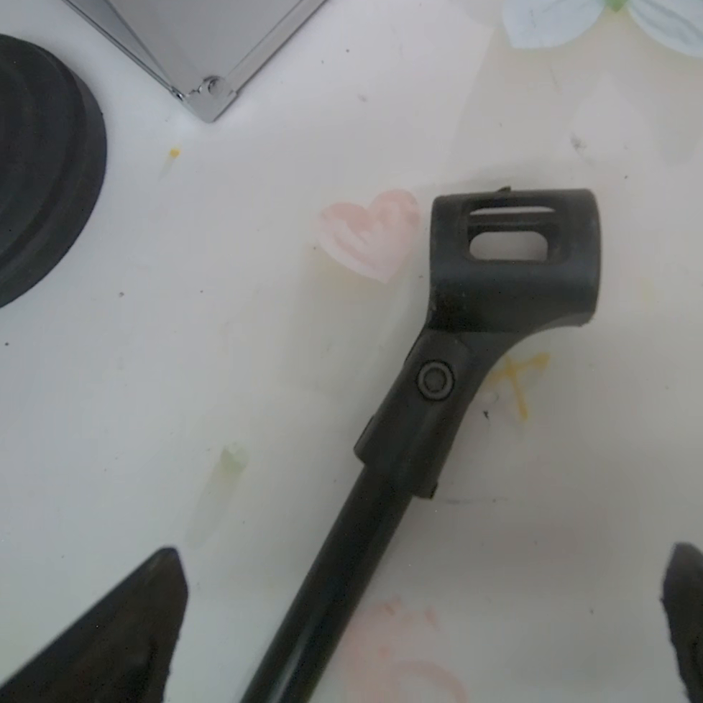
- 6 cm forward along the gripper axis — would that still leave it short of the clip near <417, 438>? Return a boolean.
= False
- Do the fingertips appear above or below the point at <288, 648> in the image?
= Above
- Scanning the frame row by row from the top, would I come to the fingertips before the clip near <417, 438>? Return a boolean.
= False
